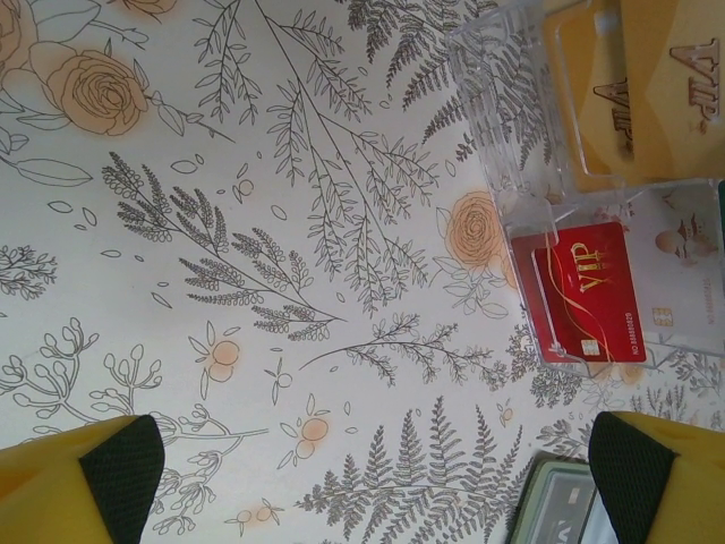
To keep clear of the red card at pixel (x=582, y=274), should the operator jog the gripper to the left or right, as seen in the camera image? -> left
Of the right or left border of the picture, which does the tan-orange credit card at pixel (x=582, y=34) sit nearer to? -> right
